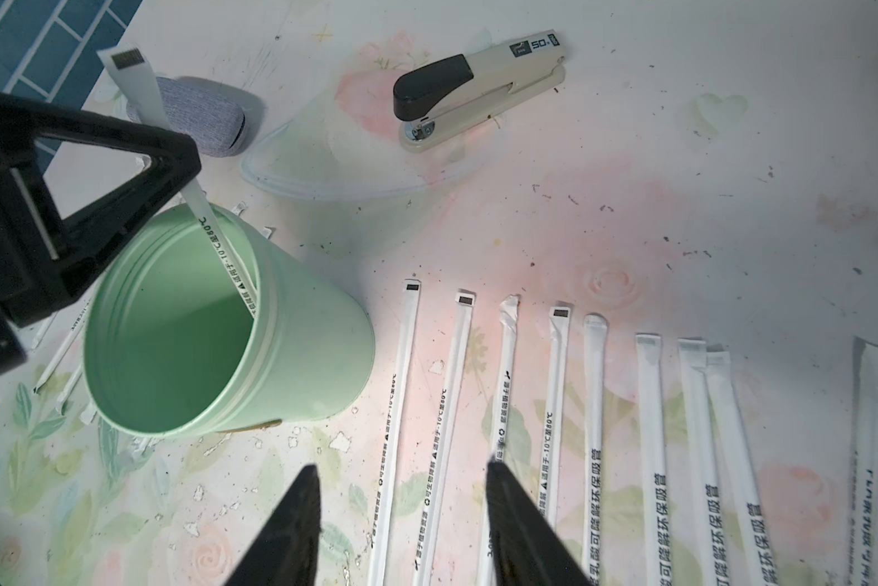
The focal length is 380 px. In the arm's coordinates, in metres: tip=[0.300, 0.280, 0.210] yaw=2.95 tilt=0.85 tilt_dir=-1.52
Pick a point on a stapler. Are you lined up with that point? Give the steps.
Stapler: at (456, 92)
Where the gripper would land if lowered straight down: (467, 437)
Error right in the image ≈ 0.010 m, after correcting for the viewing angle (in raw pixels, the point is left of the landing spot)
Error up in the image ≈ 0.246 m
Image right, in the arm's axes = (cos(yaw), sin(yaw)) = (cos(2.95), sin(2.95)) = (-0.982, 0.190)
Image up, in the arm's axes = (-sin(yaw), cos(yaw)) = (-0.190, -0.982)
Move = error right * image right + error up * image up = 0.010 * (-0.982, 0.190) + 0.246 * (-0.190, -0.982) = (-0.057, -0.240) m
Goal = tip + move = (0.300, 0.280) + (-0.057, -0.240) = (0.243, 0.040) m
Distance to move = sqrt((-0.057)^2 + (-0.240)^2) = 0.247 m
Lined up (within 0.02 m)? 0.247 >= 0.02, so no
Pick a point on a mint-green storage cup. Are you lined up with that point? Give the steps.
Mint-green storage cup: at (177, 366)
Where the gripper would land if lowered straight down: (467, 437)
Error right in the image ≈ -0.168 m
Error up in the image ≈ 0.040 m
Image right, in the arm's axes = (cos(yaw), sin(yaw)) = (cos(2.95), sin(2.95)) = (-0.982, 0.190)
Image up, in the arm's axes = (-sin(yaw), cos(yaw)) = (-0.190, -0.982)
Move = error right * image right + error up * image up = -0.168 * (-0.982, 0.190) + 0.040 * (-0.190, -0.982) = (0.157, -0.071) m
Goal = tip + move = (0.300, 0.280) + (0.157, -0.071) = (0.457, 0.209) m
Distance to move = sqrt(0.157^2 + (-0.071)^2) = 0.172 m
Lined up (within 0.02 m)? 0.172 >= 0.02, so no
